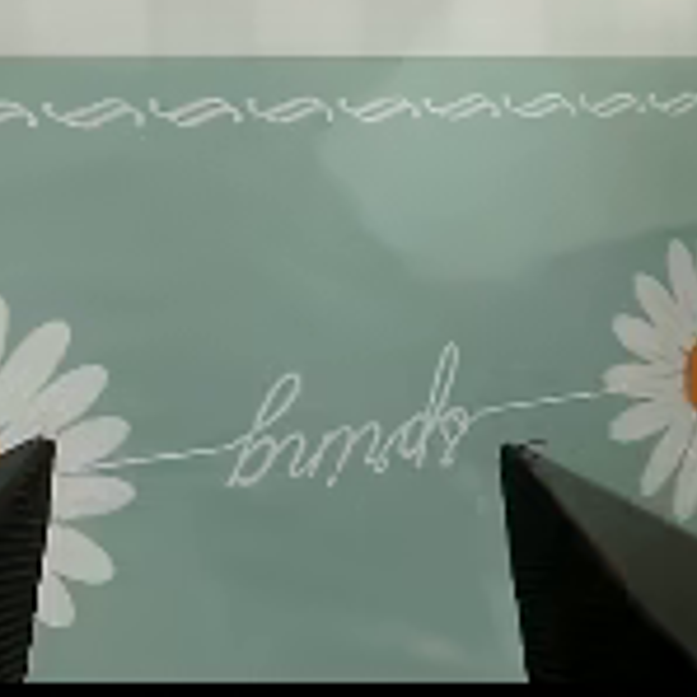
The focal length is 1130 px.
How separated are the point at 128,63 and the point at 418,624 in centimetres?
22.3

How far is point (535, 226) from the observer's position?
0.43 meters

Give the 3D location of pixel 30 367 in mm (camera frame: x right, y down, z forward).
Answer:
(-99, 6, 347)

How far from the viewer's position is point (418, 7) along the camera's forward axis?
40.7 centimetres

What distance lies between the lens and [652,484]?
18.14 inches

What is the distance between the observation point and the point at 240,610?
382 mm

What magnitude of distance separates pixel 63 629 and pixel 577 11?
29.6 cm

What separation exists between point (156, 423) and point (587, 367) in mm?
175

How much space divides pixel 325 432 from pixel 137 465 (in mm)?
68

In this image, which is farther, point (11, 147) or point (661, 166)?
point (661, 166)

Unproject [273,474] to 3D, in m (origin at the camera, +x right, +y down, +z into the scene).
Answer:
(-0.026, 0.043, 0.386)

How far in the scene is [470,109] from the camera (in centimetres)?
41.8

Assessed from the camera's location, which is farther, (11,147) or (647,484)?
(647,484)

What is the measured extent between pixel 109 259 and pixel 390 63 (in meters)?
0.13

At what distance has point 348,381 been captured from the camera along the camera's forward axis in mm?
399

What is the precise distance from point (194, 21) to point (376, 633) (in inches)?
8.78

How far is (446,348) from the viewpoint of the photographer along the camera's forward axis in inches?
16.39

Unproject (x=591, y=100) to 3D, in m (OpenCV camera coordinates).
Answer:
(0.095, -0.097, 0.442)

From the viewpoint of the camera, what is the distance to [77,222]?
0.35m

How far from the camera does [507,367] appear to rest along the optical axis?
1.405ft
